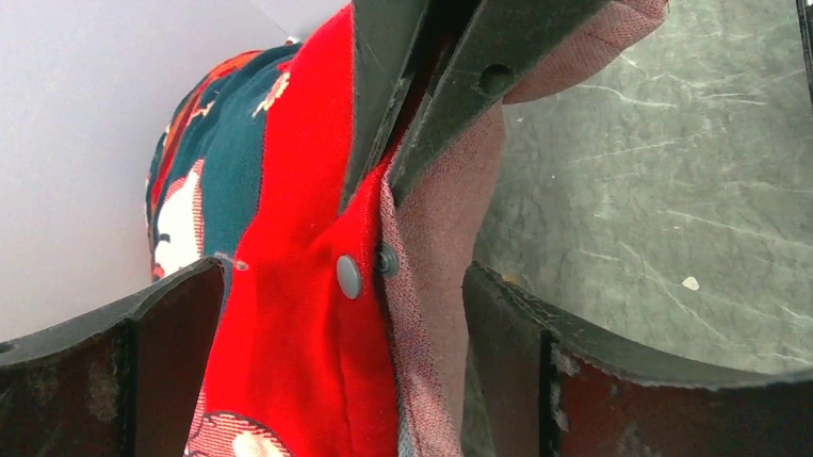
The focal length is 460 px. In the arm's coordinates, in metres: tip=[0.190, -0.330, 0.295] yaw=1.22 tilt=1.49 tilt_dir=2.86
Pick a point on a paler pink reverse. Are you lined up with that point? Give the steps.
Paler pink reverse: at (442, 243)
Spot straight below the gripper: (341, 266)
Offset right in the picture ≈ 0.021 m
Offset up in the picture ≈ 0.015 m
Picture right, in the arm's axes = (cos(yaw), sin(yaw)) = (cos(1.22), sin(1.22)) = (0.344, 0.939)
Picture up, in the arm's axes = (-sin(yaw), cos(yaw)) = (-0.939, 0.344)
Move = offset right × picture right + offset up × picture up = 0.021 × (0.344, 0.939) + 0.015 × (-0.939, 0.344) = (-0.007, 0.025) m
New position = tip + move = (0.190, -0.330) + (-0.007, 0.025) = (0.183, -0.305) m
Distance to move = √((-0.007)² + 0.025²) = 0.026 m
Lined up (within 0.02 m)? 0.026 ≥ 0.02, so no
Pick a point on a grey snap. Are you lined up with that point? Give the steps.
Grey snap: at (347, 277)
Spot straight below the gripper: (341, 266)
Offset right in the picture ≈ 0.001 m
Offset up in the picture ≈ -0.004 m
Picture right, in the arm's axes = (cos(yaw), sin(yaw)) = (cos(1.22), sin(1.22)) = (0.344, 0.939)
Picture up, in the arm's axes = (-sin(yaw), cos(yaw)) = (-0.939, 0.344)
Move = offset right × picture right + offset up × picture up = 0.001 × (0.344, 0.939) + (-0.004) × (-0.939, 0.344) = (0.004, 0.000) m
New position = tip + move = (0.190, -0.330) + (0.004, 0.000) = (0.194, -0.330) m
Distance to move = √(0.004² + 0.000²) = 0.004 m
Lined up (within 0.02 m)? 0.004 < 0.02, so yes
